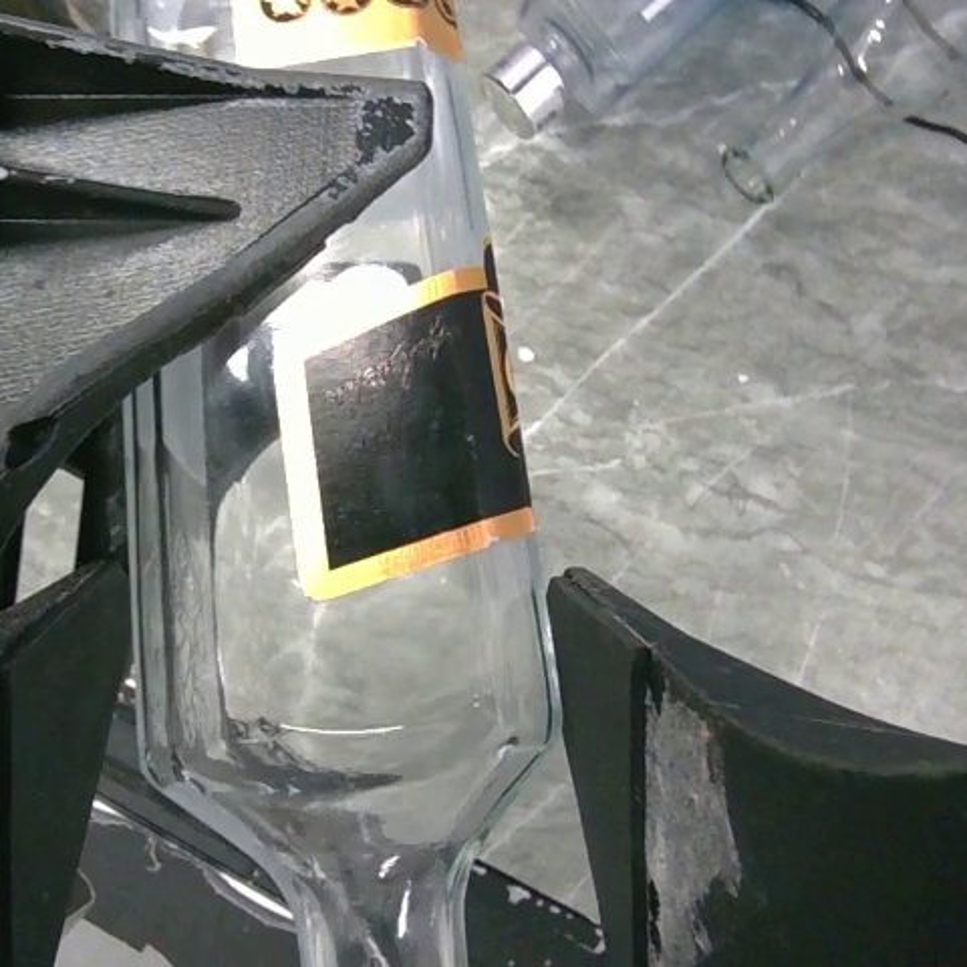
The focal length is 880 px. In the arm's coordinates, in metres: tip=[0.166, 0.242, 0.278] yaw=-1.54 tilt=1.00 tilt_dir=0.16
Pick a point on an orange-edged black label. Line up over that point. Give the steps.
Orange-edged black label: pixel (399, 428)
Where the gripper would land: (336, 589)
Error right in the picture ≈ 0.014 m
Error up in the picture ≈ 0.025 m
Picture right, in the arm's axes = (cos(yaw), sin(yaw)) = (cos(-1.54), sin(-1.54)) = (0.031, -1.000)
Picture up, in the arm's axes = (-sin(yaw), cos(yaw)) = (1.000, 0.031)
Move = error right * picture right + error up * picture up = 0.014 * (0.031, -1.000) + 0.025 * (1.000, 0.031) = (0.025, -0.013) m
Target = tip + move = (0.166, 0.242) + (0.025, -0.013) = (0.191, 0.229) m
Distance to move = sqrt(0.025^2 + (-0.013)^2) = 0.028 m
Lined up to begin with (within 0.02 m)? 0.028 >= 0.02, so no
